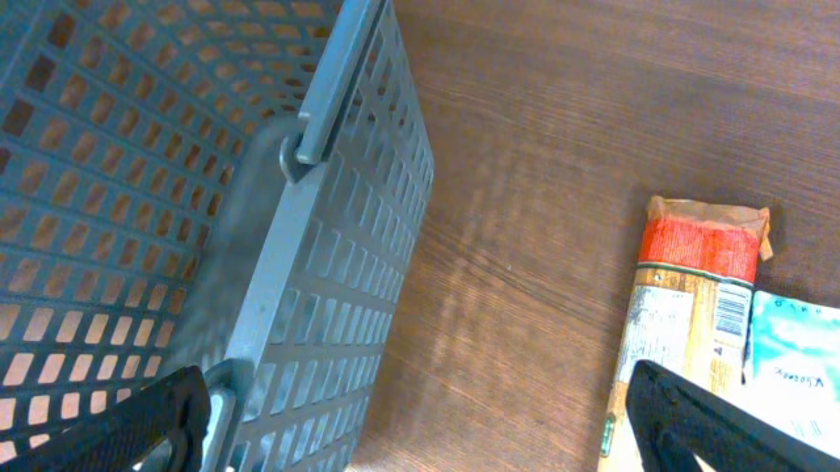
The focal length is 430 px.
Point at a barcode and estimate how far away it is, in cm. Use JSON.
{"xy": [733, 295], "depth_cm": 33.0}
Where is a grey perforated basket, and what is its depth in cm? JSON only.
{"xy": [185, 261], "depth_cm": 44.7}
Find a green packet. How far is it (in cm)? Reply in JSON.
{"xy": [792, 366], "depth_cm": 32.2}
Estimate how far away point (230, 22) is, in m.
0.361
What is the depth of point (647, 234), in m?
0.370
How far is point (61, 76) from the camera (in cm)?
29.3
